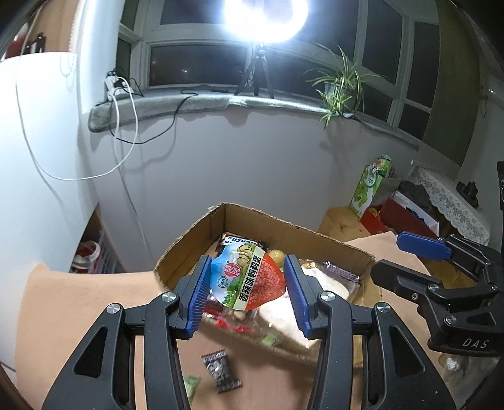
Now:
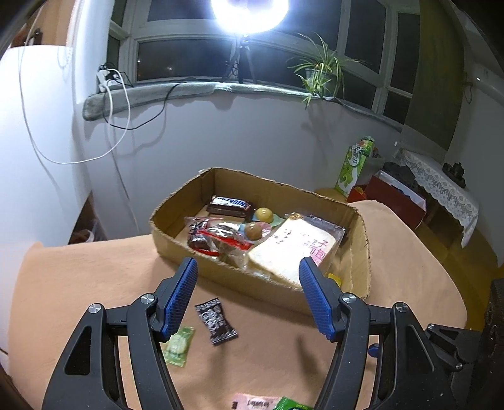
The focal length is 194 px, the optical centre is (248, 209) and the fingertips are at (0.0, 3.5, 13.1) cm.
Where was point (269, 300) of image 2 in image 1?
[275, 353]
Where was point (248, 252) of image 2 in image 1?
[257, 308]
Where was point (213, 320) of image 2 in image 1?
[218, 372]
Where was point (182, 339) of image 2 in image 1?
[188, 386]
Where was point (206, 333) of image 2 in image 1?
[212, 382]
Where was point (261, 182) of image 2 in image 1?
[276, 223]
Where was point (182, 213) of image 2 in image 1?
[189, 255]
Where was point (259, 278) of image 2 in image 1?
[267, 337]
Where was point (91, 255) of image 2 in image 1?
[96, 291]
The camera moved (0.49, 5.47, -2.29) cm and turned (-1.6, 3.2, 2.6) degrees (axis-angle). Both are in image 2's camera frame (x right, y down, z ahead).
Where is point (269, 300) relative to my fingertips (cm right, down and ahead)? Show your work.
Match in image 1: (275, 353)
Lens distortion: too large to triangulate
Estimated depth ≈ 19.6 cm
Right of the camera ≈ 2.4 cm
Down from the camera ≈ 10.0 cm
Offset = (right, down, depth) - fingertips = (2.4, 10.0, 19.6) - (0.0, 3.5, 13.1) = (2.4, 6.5, 6.5) cm
Between the fingers? no
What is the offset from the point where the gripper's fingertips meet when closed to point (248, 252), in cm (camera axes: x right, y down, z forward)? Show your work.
Match in image 1: (257, 308)
Lens distortion: too large to triangulate
Estimated depth ≈ 22.2 cm
Right of the camera = (x - centre x) · depth / focal length = (248 - 248) · 22.2 / 194 = 0.0 cm
Down from the camera = (y - centre y) · depth / focal length = (252 - 209) · 22.2 / 194 = 4.9 cm
Offset = (right, down, depth) - fingertips = (0.0, 4.9, 22.2) - (0.0, 3.5, 13.1) = (0.0, 1.4, 9.1) cm
Between the fingers? no
